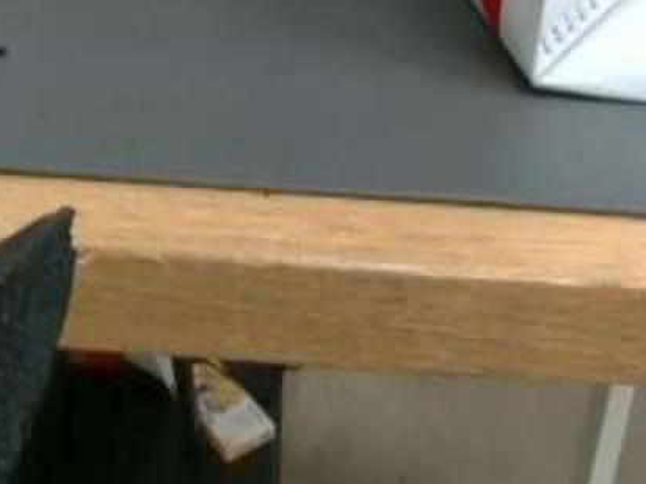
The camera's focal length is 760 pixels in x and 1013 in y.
A straight line from the mat at (226, 61) to the point at (52, 132) would be 0.083 m long.
The mat at (226, 61) has a depth from the camera of 0.297 m.
The point at (52, 132) is at a depth of 0.233 m.
